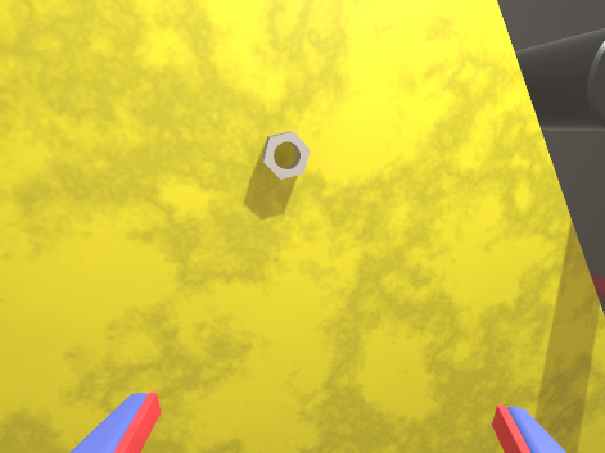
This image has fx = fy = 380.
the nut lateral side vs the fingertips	Left
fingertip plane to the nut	0.22 metres
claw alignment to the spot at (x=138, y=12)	Left 0.13 metres / up 0.12 metres
